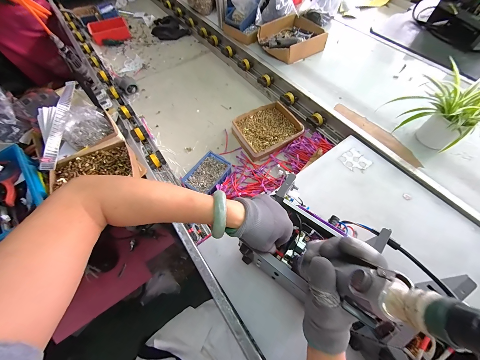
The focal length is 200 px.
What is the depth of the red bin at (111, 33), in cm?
117.1
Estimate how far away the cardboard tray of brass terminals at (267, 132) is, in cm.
76.7
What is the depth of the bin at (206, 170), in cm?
67.5
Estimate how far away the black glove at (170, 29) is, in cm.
118.7
